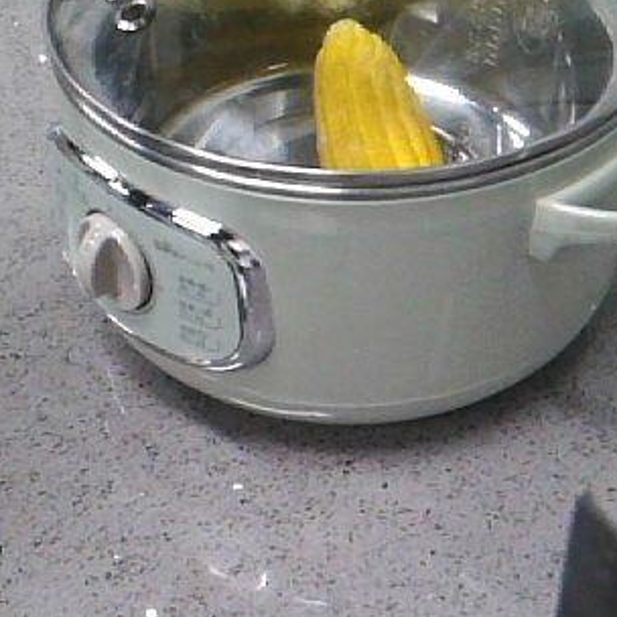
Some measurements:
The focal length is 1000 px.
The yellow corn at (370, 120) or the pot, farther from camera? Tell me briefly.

It would be the yellow corn.

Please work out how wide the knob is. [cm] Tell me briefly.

It's about 3.7 centimeters across.

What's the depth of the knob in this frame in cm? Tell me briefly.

The depth is 36.9 centimeters.

